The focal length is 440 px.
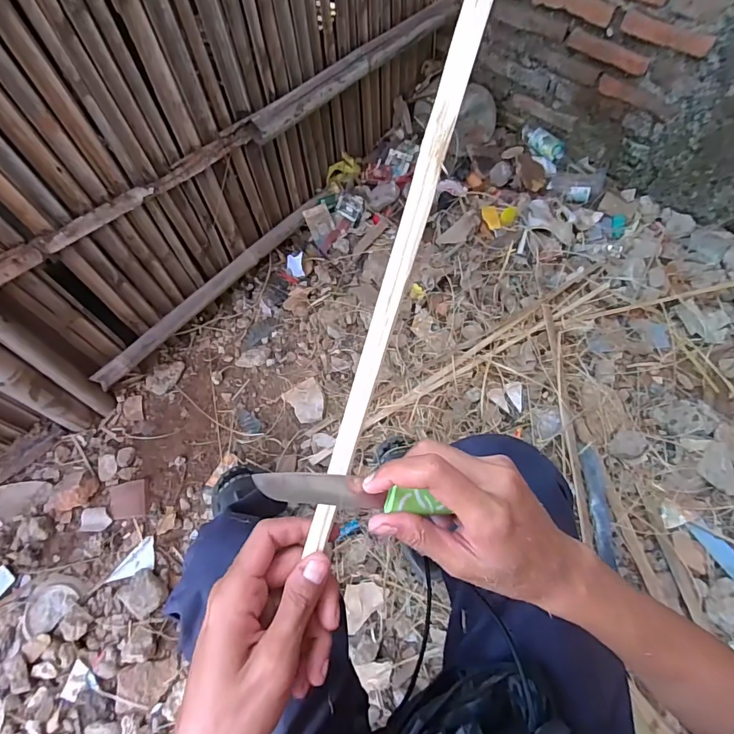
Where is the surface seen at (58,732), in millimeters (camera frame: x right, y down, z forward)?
(-584, 693, 800)

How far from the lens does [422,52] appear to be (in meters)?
1.433

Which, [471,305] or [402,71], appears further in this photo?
[402,71]

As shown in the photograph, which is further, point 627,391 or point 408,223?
point 627,391

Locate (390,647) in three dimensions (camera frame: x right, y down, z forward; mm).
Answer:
(45, 551, 846)

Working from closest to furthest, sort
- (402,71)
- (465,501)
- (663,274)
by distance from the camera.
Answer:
(465,501) < (663,274) < (402,71)

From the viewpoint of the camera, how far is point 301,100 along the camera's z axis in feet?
3.516

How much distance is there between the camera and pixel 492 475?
0.273 m

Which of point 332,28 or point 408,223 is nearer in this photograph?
point 408,223

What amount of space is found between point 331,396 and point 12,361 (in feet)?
2.213

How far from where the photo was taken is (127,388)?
44.99 inches

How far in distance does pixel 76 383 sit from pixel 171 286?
32.3 cm

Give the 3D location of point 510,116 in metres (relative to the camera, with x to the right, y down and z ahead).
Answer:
(0.472, -0.826, 1.481)

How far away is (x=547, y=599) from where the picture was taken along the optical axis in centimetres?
29.0

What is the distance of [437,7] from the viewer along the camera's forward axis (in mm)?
1306

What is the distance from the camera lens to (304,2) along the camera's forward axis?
100.0 cm

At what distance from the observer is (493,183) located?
138.6 cm

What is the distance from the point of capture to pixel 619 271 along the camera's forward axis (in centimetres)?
121.3

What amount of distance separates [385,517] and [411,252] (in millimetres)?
164

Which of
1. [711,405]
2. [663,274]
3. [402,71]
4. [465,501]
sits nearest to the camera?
[465,501]

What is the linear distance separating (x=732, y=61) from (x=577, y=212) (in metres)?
0.430

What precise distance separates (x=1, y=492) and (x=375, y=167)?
135.4cm

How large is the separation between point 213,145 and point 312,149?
13.72 inches
